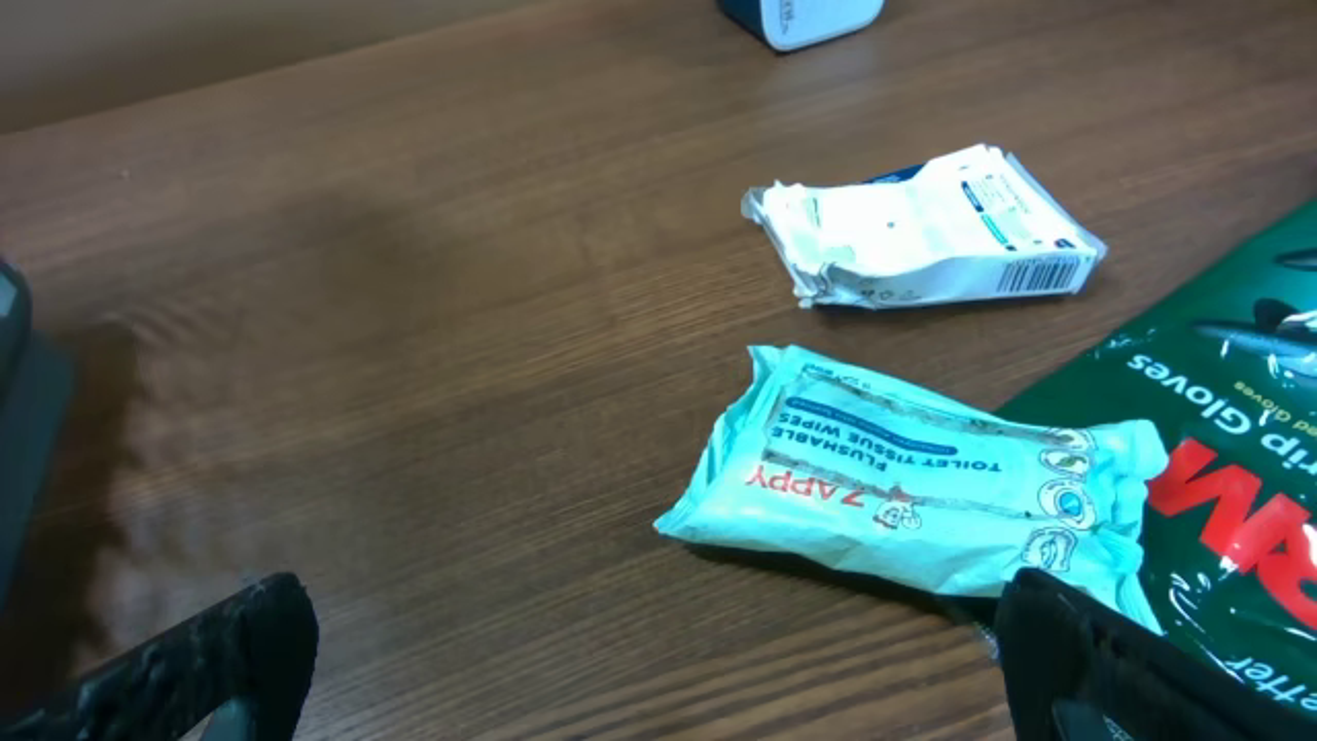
A horizontal line sweeps down the photo from the top edge. Which of the light blue wipes packet at (861,474) or the white printed packet at (943,233) does it touch first?
Answer:
the white printed packet
Measuring distance in pixels from the image's bottom edge, which of the white printed packet at (943,233) or the light blue wipes packet at (861,474) is farther?
Answer:
the white printed packet
